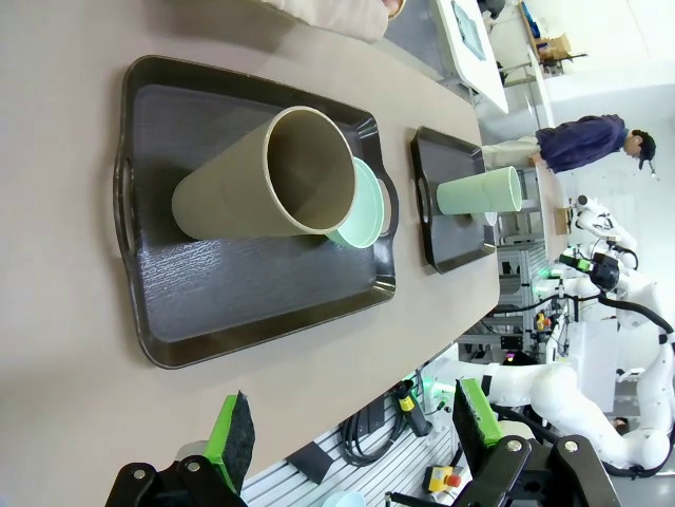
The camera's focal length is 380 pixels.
### Not the pixel distance, the real one: how far is the point at (577, 59) from the point at (24, 92) (m)?
5.16 m

### Depth of the point at (623, 82) from the viewer (m)?
2.69 m

### The point at (527, 66) is further than the point at (140, 283) by how much (m)?
2.91 m

### Between the point at (314, 326) and the point at (505, 134), which is at greater depth?
the point at (505, 134)

### Is the point at (577, 59) more in the foreground than the point at (24, 92)?
no

### How far off is the point at (314, 326) from the point at (505, 134) (m)?
3.99 m

### How far would I have to move to get from the point at (623, 82) to the point at (140, 283) in a straight line (m)?
4.20 m

